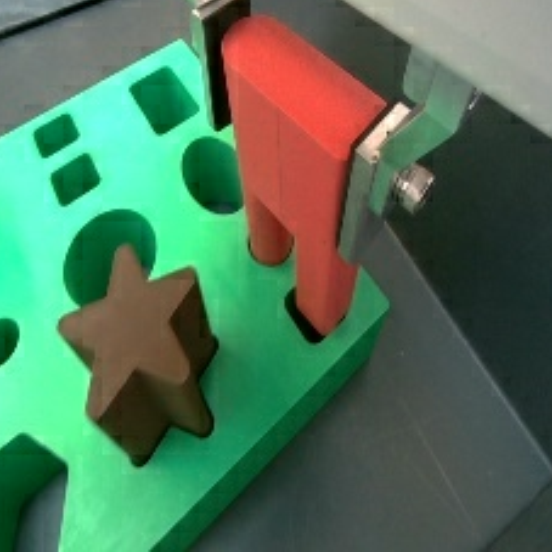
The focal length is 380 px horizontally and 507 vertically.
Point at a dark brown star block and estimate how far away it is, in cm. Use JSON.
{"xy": [147, 346], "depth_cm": 13.7}
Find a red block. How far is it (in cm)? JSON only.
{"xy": [297, 115], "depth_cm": 11.6}
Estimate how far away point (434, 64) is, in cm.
8.8
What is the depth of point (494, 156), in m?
0.208
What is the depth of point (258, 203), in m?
0.171
